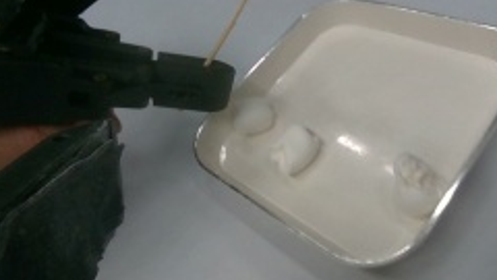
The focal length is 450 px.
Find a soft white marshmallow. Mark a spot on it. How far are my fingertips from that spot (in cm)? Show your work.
Where the fingertips would meet: pixel (329, 138), depth ≈ 11.2 cm
Soft white marshmallow: pixel (295, 148), depth ≈ 24.2 cm
Forward = object depth - fingertip depth = 24.2 - 11.2 = 13.0 cm
Right of the fingertips ≈ -0.8 cm
Down from the fingertips ≈ 1.3 cm
Total distance = √(forward² + right² + down²) = √(13.0² + (-0.8)² + 1.3²) = 13.1 cm
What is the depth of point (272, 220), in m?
0.24
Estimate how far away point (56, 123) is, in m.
0.21
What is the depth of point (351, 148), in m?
0.25
